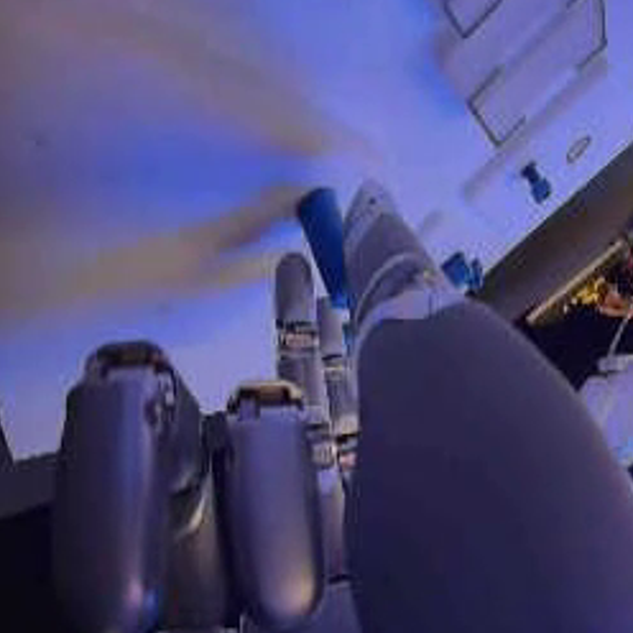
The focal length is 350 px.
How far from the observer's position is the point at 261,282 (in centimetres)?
18.6

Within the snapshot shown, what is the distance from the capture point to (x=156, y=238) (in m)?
0.133

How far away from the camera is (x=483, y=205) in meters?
0.212

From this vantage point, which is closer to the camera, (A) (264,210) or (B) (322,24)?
(B) (322,24)

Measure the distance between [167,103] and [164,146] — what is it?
0.013 m

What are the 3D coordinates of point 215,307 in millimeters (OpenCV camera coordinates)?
(-53, -4, 183)

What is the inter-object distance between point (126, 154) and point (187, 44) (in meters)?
0.034

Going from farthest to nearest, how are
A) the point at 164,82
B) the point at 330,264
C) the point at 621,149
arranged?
1. the point at 621,149
2. the point at 330,264
3. the point at 164,82

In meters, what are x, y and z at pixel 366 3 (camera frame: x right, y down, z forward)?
(0.010, -0.080, 0.094)

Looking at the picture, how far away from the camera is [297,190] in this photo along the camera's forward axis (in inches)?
5.83

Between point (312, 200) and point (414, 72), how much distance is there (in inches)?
2.27

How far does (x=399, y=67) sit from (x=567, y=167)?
0.189 m

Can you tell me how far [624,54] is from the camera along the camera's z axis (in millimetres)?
131

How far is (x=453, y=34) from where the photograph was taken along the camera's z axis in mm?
110

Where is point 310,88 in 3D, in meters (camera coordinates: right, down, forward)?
(-0.005, -0.063, 0.113)

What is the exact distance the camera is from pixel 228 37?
9.0 cm

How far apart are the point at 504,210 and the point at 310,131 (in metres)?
0.177

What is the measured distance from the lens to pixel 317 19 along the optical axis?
9.4 cm

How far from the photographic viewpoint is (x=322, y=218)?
13.6 centimetres

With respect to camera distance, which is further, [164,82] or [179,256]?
[179,256]

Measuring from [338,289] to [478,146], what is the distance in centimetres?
11.0

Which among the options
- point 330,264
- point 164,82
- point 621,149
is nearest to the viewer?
point 164,82

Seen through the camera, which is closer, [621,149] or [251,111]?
[251,111]
